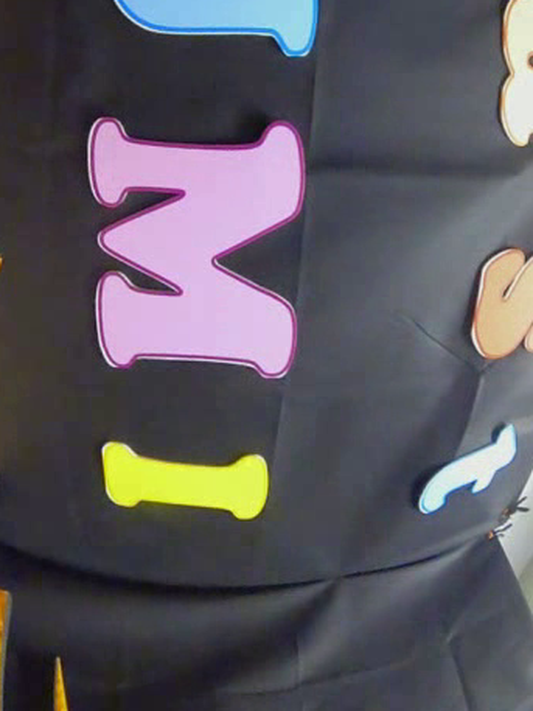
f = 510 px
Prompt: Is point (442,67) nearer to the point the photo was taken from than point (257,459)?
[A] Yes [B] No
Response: [A]

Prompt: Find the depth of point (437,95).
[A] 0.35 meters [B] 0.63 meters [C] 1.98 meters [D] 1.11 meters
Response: [B]

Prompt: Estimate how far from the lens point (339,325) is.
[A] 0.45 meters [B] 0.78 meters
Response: [B]

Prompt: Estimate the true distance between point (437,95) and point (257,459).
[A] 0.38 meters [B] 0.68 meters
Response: [B]

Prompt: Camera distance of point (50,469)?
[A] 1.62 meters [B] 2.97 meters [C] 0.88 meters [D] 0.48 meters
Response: [C]

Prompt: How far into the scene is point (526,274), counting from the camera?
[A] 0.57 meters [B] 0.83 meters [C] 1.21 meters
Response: [B]

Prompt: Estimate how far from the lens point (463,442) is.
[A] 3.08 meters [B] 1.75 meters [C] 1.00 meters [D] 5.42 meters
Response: [C]

